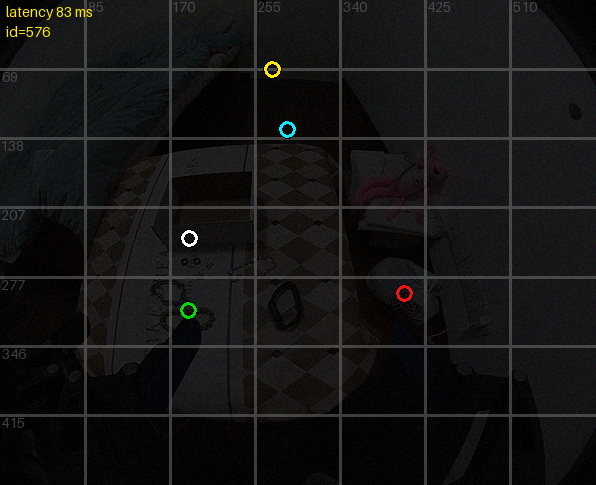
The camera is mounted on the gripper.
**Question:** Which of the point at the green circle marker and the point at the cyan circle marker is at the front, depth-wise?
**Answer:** I'd say the point at the green circle marker.

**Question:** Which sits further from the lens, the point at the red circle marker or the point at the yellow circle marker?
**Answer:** The point at the yellow circle marker is farther.

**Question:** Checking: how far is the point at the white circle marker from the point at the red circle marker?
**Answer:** Looks like 636 millimeters.

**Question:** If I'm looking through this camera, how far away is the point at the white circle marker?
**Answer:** Estimated at 374 millimeters.

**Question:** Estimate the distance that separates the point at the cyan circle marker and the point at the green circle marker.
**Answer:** Roughly 1363 millimeters.

